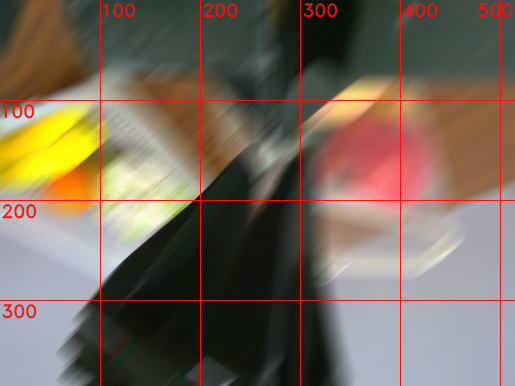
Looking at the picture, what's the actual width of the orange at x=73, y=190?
~6.7cm
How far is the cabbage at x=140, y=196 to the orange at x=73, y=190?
~9.2cm
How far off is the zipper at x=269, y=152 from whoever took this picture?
~13.6cm
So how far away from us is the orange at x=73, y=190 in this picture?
~42.5cm
